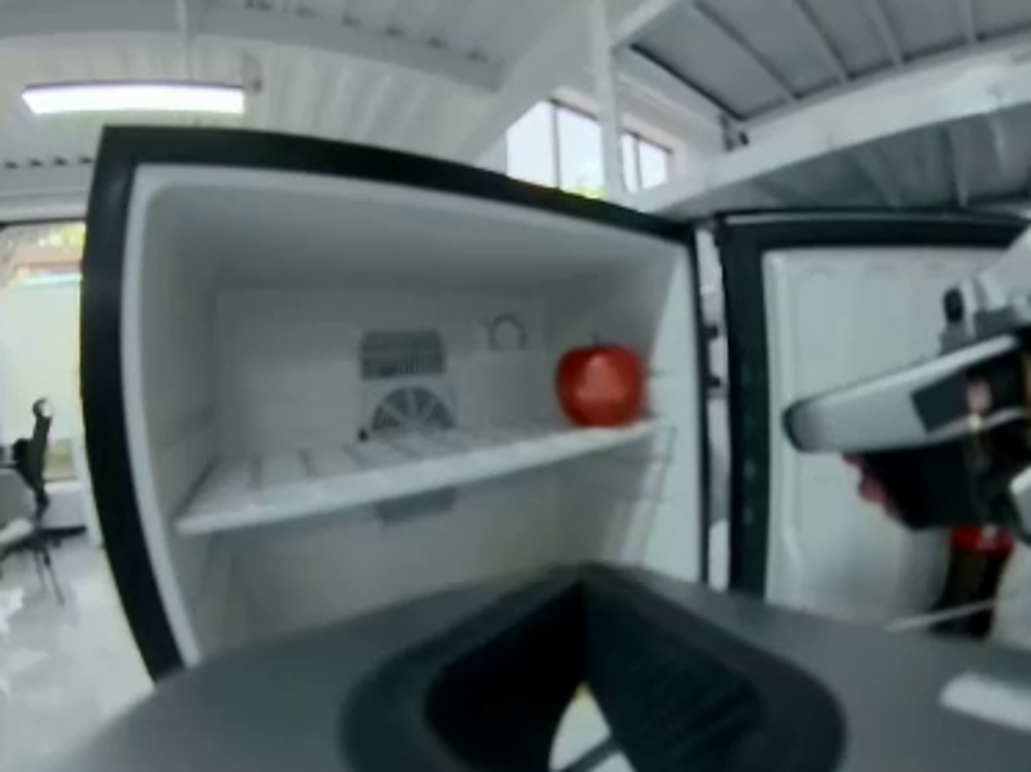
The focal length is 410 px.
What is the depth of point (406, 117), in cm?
256.8
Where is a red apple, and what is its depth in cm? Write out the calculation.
Location: (602, 384)
Edge pixels: (555, 386), (646, 386)
Span in pixels = 646 - 555 = 91 px
True span: about 7.4 cm
Depth = focal length * true span / span in pixels = 410 * 7.4 / 91 = 33.3 cm
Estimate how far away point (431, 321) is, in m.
0.42
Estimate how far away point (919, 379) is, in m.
0.14
